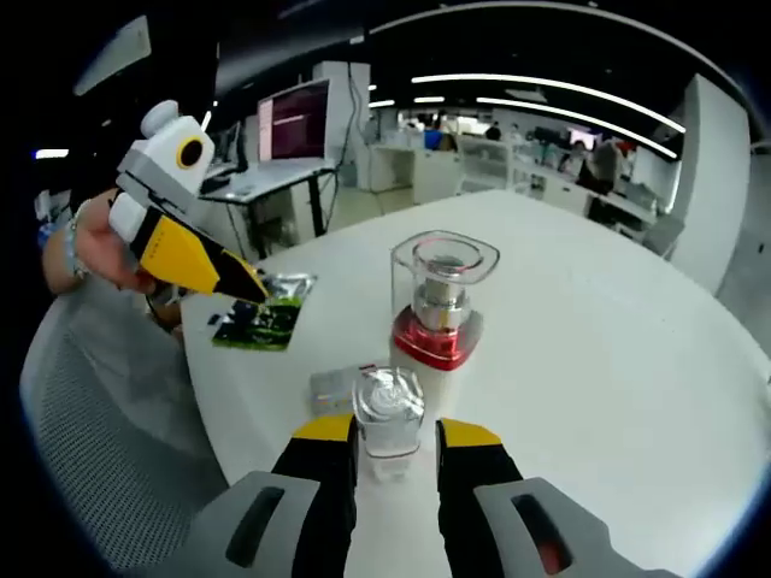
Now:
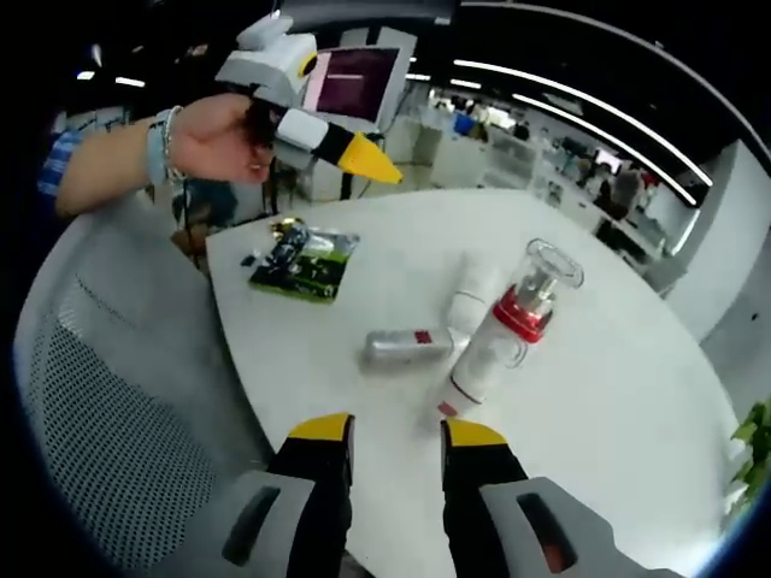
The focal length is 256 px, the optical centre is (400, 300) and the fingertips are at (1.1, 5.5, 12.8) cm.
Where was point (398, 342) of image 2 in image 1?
[339, 381]
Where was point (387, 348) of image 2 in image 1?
[328, 390]
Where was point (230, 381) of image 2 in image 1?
[200, 440]
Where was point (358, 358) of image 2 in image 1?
[310, 401]
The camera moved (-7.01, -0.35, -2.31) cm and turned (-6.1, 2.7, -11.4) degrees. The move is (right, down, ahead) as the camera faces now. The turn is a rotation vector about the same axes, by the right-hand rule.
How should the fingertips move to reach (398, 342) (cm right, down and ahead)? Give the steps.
Match in image 1: (339, 381)
Lens distortion: small
Corrected for the turn = (339, 381) rotated by (6.1, -2.7, 11.4) degrees = (316, 338)
Shift in x = 316 − 398 = -82 px
Pixels from centre = 316 − 400 = -84 px
Depth = (focal length × move right − pixels from centre × move ahead) ÷ shift = (256 × (-7.01) − (-84) × (-2.31)) ÷ (-82) = (-1794.56 − 194.04) ÷ (-82) = -1988.6 ÷ (-82) = 24.3 cm
Right of the camera = (x − centre x) × depth ÷ focal length = (398 − 400) × 24.3 ÷ 256 = -0.2 cm
Down from the camera = (y − centre y) × depth ÷ focal length = (342 − 300) × 24.3 ÷ 256 = 4.0 cm
Offset = (right, down, depth) − fingertips = (-0.2, 4.0, 24.3) − (1.1, 5.5, 12.8) = (-1.3, -1.5, 11.5) cm
If I closed now, would that point be between the fingertips? no
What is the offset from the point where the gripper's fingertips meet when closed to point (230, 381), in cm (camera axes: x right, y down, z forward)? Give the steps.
Match in image 1: (200, 440)
Lens distortion: too large to triangulate
Depth by eye ≈ 19.8 cm
Right of the camera ≈ -16.4 cm
Down from the camera ≈ 7.8 cm
Offset = (right, down, depth) − fingertips = (-16.4, 7.8, 19.8) − (1.1, 5.5, 12.8) = (-17.5, 2.3, 7.0) cm
If I closed now, would that point be between the fingertips? no
